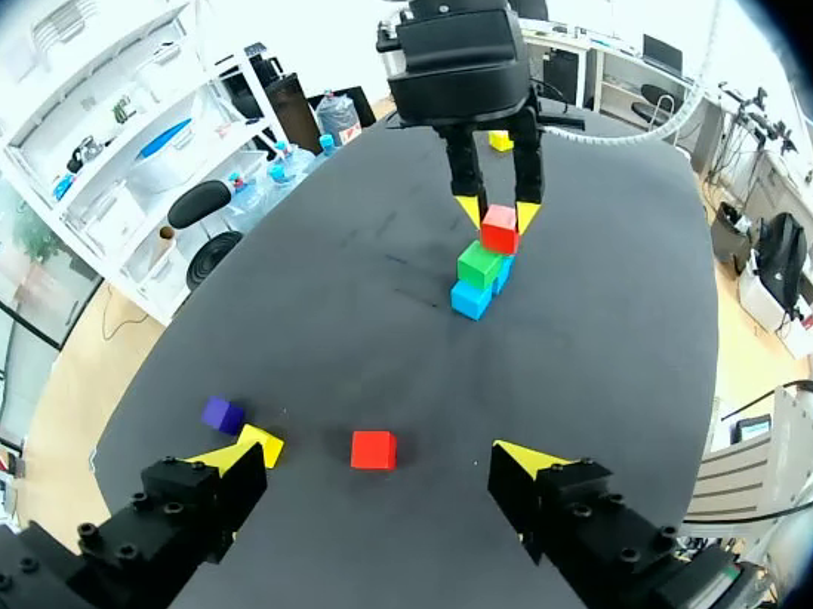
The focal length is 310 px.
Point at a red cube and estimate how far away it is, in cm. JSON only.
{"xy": [372, 446], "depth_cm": 23.3}
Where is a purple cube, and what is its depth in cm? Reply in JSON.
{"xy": [221, 414], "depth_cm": 27.8}
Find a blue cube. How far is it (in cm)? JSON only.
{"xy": [471, 301], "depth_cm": 27.7}
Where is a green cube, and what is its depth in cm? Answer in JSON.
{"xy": [477, 264], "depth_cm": 25.6}
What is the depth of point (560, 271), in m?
0.298
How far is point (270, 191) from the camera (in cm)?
120.9
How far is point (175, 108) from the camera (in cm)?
115.3
